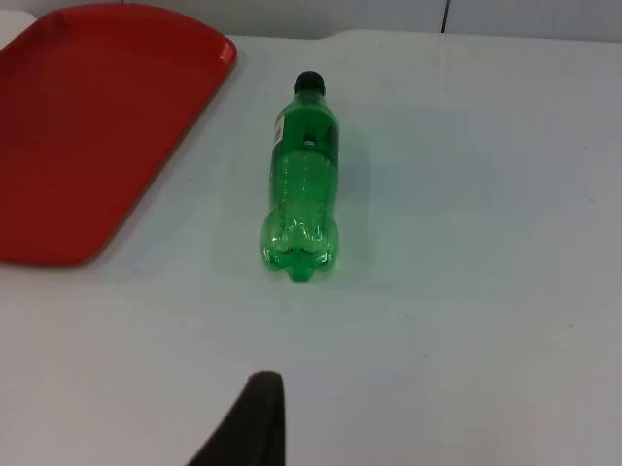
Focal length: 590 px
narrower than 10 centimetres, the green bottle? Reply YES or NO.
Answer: YES.
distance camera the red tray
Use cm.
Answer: 65.6 centimetres.
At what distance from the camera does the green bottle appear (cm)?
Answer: 45.0 centimetres.
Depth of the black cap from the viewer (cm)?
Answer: 59.6 centimetres.
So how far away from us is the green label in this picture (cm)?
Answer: 51.6 centimetres.
